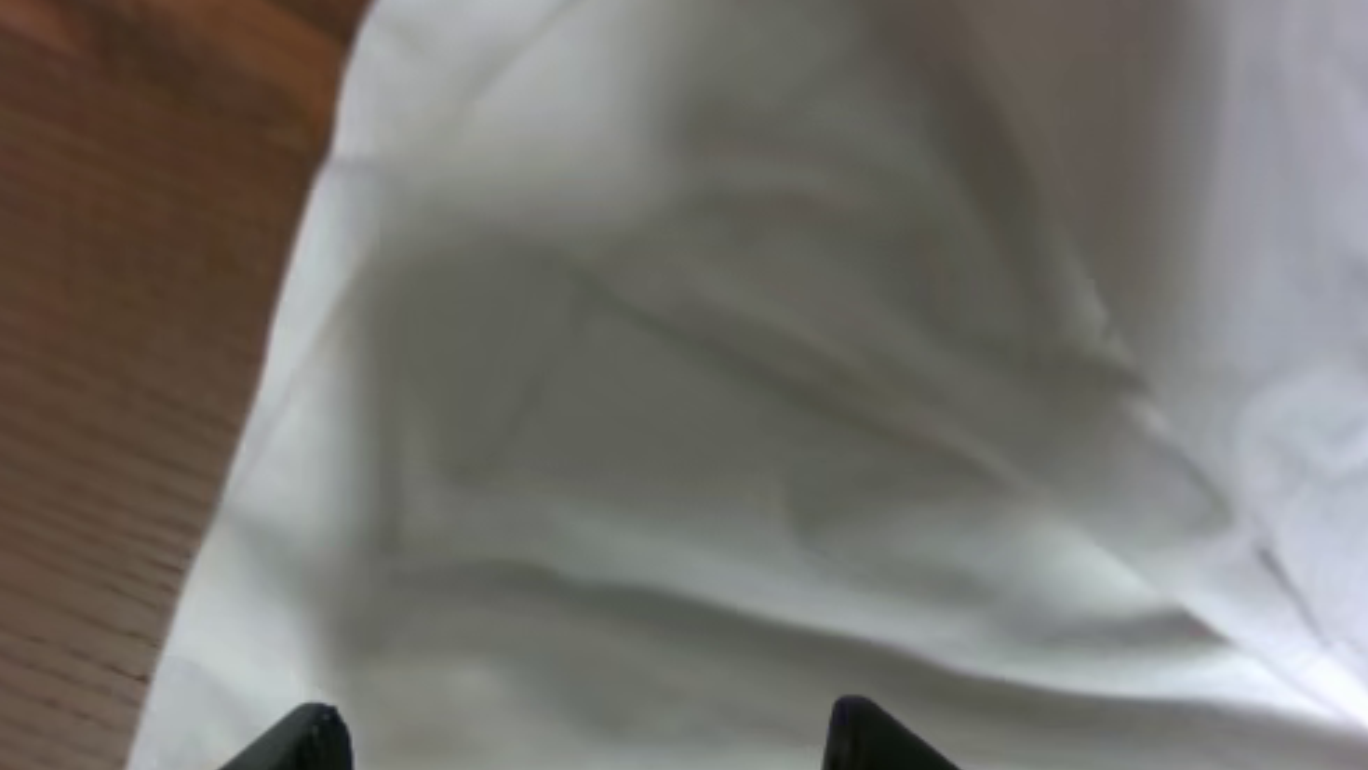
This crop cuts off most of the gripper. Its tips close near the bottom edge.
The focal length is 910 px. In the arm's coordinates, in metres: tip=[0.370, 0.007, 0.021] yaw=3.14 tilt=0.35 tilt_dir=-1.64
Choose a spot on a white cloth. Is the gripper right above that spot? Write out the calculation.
White cloth: at (858, 358)
Going straight down, the gripper lands at: (554, 641)
Offset right in the picture ≈ 0.041 m
Offset up in the picture ≈ 0.040 m
Picture right, in the arm's axes = (cos(yaw), sin(yaw)) = (cos(3.14), sin(3.14)) = (-1.000, 0.002)
Picture up, in the arm's axes = (-sin(yaw), cos(yaw)) = (-0.002, -1.000)
Move = offset right * picture right + offset up * picture up = 0.041 * (-1.000, 0.002) + 0.040 * (-0.002, -1.000) = (-0.041, -0.040) m
Goal = tip + move = (0.370, 0.007) + (-0.041, -0.040) = (0.329, -0.033) m
Distance to move = sqrt((-0.041)^2 + (-0.040)^2) = 0.057 m
Lined up (within 0.02 m)? 0.057 >= 0.02, so no
